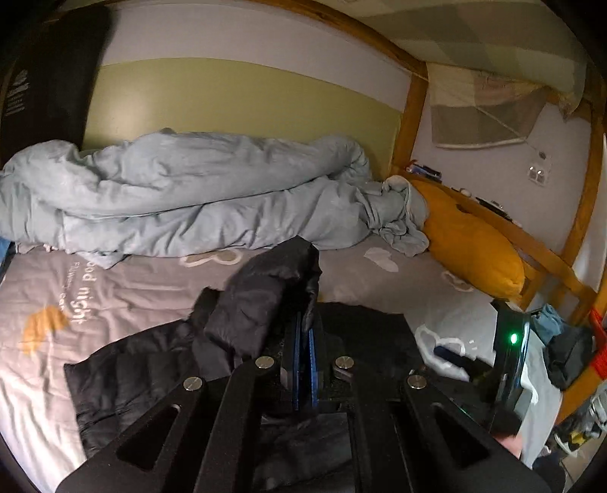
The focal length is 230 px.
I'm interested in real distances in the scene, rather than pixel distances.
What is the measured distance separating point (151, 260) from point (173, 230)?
9.0cm

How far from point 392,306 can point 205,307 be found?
0.395 metres

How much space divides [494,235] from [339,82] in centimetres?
88.3

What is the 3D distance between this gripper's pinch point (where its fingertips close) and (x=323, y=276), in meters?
0.431

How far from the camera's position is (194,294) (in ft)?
1.368

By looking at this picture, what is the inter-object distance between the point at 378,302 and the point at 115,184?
66.9cm

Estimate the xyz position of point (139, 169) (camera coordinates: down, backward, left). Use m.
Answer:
(-0.204, -0.424, 0.390)

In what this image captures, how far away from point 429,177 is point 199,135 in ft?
3.403

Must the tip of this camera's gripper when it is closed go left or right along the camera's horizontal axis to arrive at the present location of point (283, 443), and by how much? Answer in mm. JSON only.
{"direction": "left", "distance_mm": 23}

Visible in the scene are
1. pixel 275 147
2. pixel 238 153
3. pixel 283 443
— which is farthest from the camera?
pixel 275 147

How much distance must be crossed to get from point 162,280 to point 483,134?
124.7cm

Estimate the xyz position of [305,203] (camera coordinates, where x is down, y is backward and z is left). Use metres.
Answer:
(-0.141, -0.627, -0.007)

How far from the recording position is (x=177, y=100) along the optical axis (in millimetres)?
600

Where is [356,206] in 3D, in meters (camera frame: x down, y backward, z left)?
(-0.152, -0.700, -0.163)

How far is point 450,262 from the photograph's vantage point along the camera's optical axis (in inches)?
28.70

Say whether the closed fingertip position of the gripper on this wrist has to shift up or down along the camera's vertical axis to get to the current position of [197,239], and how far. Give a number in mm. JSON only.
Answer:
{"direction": "up", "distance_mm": 71}

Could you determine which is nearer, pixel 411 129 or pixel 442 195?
pixel 442 195

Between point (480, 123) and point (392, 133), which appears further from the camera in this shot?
point (392, 133)

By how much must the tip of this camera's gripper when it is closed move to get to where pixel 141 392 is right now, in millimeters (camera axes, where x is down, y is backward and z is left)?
(143, -78, 210)

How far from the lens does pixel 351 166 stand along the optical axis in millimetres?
925

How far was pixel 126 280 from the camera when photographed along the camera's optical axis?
0.386 metres

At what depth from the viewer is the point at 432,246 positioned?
81.5 centimetres

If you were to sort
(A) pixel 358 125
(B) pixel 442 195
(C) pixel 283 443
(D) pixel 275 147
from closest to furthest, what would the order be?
(C) pixel 283 443 → (D) pixel 275 147 → (B) pixel 442 195 → (A) pixel 358 125

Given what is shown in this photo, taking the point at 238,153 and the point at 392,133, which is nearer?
the point at 238,153

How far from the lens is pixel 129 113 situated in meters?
0.532

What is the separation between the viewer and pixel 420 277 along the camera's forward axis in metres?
0.644

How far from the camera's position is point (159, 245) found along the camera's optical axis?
46.2cm
